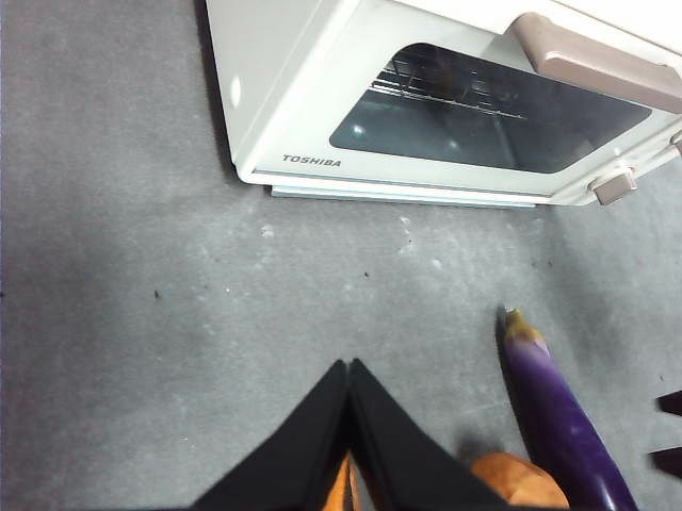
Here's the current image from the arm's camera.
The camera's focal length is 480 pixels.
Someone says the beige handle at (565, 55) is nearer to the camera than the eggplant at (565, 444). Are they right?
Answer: yes
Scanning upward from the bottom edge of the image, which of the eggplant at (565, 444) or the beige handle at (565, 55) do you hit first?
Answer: the eggplant
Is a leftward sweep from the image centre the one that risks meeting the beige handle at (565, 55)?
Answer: no
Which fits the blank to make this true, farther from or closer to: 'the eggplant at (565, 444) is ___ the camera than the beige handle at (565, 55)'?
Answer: farther from
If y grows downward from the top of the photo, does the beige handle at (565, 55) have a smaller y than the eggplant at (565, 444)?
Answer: yes
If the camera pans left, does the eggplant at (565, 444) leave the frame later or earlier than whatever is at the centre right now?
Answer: earlier
